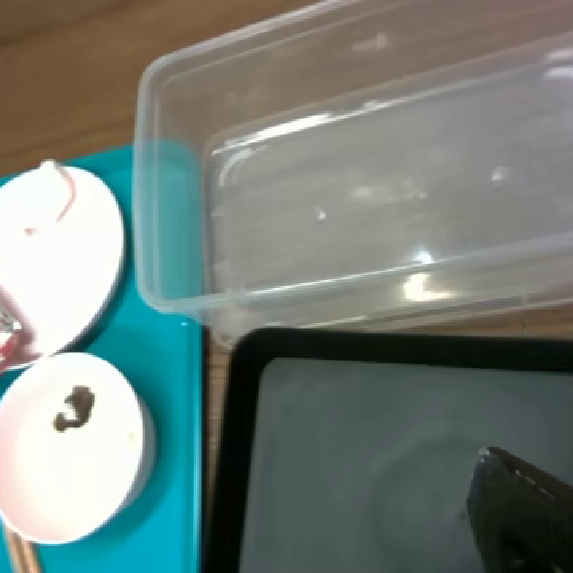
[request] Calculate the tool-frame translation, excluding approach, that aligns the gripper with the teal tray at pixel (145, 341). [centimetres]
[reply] It's 5.9 cm left and 13.5 cm down.
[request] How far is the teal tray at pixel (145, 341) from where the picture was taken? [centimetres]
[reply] It's 40.1 cm away.
